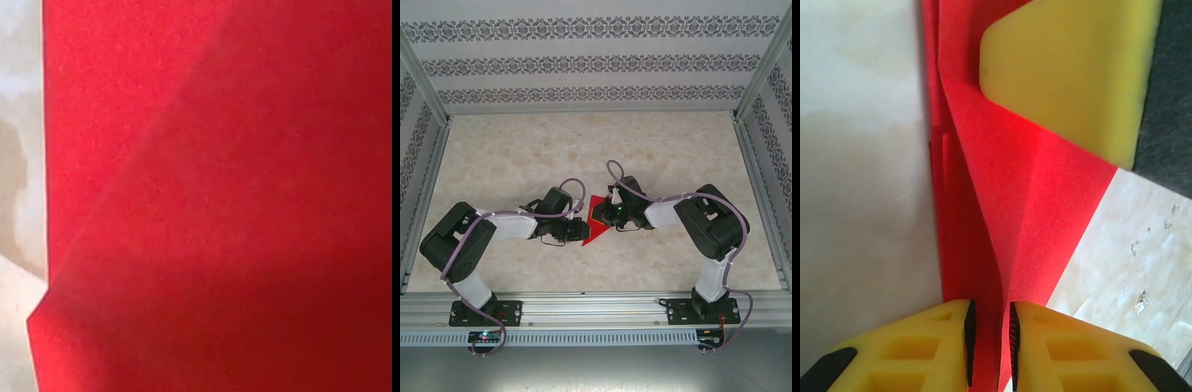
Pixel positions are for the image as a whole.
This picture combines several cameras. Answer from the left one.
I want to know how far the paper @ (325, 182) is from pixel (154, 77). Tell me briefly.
2.3 centimetres
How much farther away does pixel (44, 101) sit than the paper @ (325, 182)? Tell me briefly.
2.5 centimetres more distance.
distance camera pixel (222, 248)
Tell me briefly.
Maybe 7.1 centimetres.
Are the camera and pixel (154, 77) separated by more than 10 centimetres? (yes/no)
No.
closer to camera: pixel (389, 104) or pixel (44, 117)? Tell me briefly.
That's pixel (389, 104).
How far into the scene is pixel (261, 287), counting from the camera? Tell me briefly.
The camera is 6.9 centimetres from pixel (261, 287).
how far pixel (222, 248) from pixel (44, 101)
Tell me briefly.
About 3.5 centimetres.
